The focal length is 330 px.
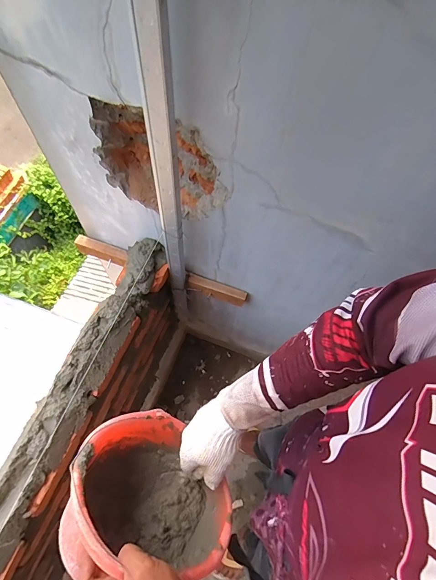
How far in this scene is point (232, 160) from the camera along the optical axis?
0.52 meters

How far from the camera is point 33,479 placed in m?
0.59

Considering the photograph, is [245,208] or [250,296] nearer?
[245,208]

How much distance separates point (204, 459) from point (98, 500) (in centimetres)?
21.3

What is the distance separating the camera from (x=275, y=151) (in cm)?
48.4

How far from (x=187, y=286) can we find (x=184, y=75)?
57.3 centimetres

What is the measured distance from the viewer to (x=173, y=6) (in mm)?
364

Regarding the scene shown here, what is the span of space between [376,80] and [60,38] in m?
0.41

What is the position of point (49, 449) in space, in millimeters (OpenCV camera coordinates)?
(-319, 304, 622)

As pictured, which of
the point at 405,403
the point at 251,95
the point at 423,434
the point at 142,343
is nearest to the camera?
the point at 423,434

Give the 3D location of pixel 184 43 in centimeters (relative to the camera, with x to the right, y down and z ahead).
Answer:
(-4.0, -29.6, 39.3)

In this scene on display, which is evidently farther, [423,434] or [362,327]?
[362,327]

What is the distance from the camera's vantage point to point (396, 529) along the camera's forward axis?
0.721 ft

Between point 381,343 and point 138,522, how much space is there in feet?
1.50

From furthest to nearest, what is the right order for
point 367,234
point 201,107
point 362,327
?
point 367,234, point 201,107, point 362,327

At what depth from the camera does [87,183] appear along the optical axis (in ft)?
2.39

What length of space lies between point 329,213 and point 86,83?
43.0cm

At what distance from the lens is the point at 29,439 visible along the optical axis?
2.013 ft

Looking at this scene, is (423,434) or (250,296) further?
(250,296)

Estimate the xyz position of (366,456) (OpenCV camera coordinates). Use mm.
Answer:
(127, 143, 279)

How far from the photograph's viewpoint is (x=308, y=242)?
25.18 inches

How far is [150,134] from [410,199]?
0.39m

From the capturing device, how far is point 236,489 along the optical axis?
1.25m
